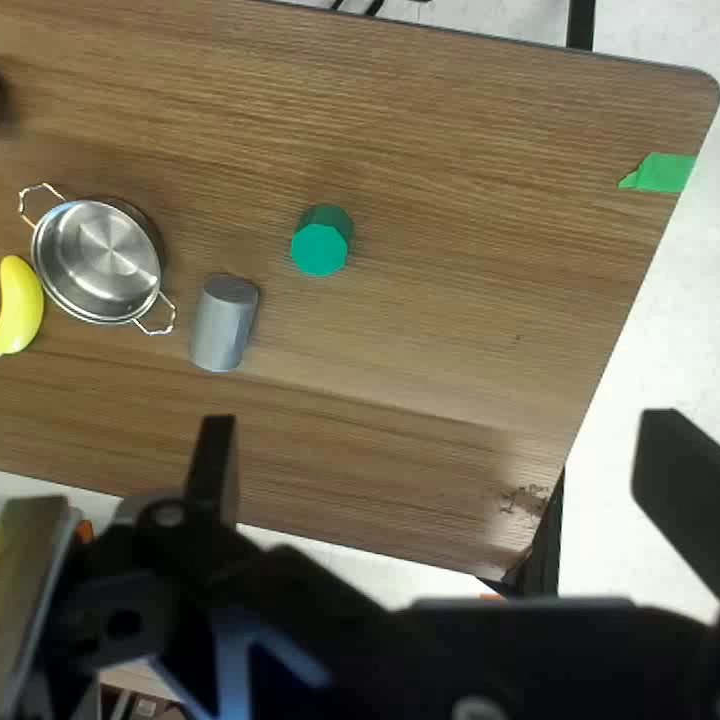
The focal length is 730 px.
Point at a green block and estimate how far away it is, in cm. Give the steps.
Location: (319, 243)
Edge pixels: (294, 234), (348, 246)
Span in the image = sqrt((348 - 294)^2 + (246 - 234)^2) = 55 px
Actual span ≈ 3.8 cm
Depth = focal length * actual span / span in the image = 730 * 3.8 / 55 = 50.4 cm
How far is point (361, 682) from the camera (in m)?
0.075
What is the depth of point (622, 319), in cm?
52.7
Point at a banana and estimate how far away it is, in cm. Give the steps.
Location: (21, 286)
Edge pixels: (8, 352), (26, 263)
Span in the image = sqrt((26 - 8)^2 + (352 - 263)^2) = 91 px
Actual span ≈ 7.4 cm
Depth = focal length * actual span / span in the image = 730 * 7.4 / 91 = 59.4 cm
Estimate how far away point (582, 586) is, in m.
1.658
